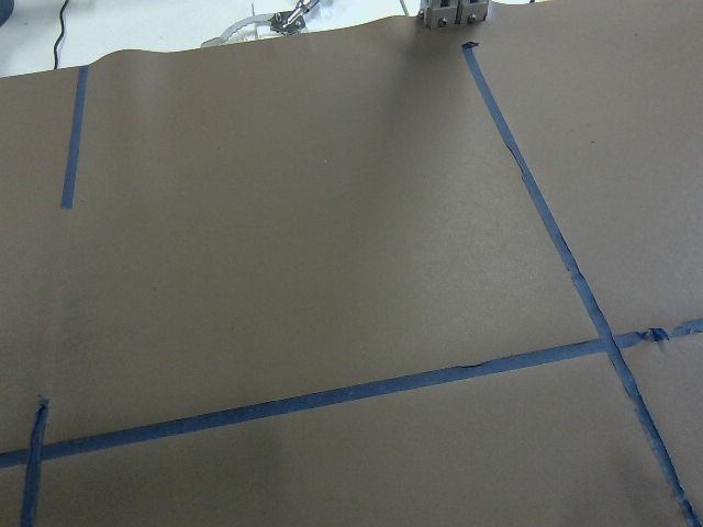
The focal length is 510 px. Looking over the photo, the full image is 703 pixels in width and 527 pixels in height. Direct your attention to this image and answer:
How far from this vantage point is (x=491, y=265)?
0.402m

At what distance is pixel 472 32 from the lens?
21.61 inches

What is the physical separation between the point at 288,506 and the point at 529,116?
39.5 centimetres

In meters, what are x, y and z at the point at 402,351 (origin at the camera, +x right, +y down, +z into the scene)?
(0.036, 0.061, 0.367)

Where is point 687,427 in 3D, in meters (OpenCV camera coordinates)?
(0.221, 0.106, 0.335)

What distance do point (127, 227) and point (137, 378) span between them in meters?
0.135

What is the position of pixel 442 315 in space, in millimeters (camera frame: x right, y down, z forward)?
(67, 37, 381)

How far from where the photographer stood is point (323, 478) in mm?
325

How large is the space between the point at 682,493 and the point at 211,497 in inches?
11.55

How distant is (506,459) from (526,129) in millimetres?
300

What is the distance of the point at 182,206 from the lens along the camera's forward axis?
0.440m

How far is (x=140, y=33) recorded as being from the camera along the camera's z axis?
0.728 metres

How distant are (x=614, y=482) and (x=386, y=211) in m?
0.253

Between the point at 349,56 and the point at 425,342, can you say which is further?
the point at 349,56

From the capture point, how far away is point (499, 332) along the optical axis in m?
0.373

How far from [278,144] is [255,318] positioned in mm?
177

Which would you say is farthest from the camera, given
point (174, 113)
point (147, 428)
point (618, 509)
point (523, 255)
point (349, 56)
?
point (349, 56)

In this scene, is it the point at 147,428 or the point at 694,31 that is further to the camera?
the point at 694,31

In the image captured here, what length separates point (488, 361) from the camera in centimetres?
36.2

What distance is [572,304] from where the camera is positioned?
0.383m

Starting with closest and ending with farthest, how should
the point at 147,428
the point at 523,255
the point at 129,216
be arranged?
1. the point at 147,428
2. the point at 523,255
3. the point at 129,216

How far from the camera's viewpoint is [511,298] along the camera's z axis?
0.387 meters

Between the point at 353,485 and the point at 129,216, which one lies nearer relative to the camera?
the point at 353,485
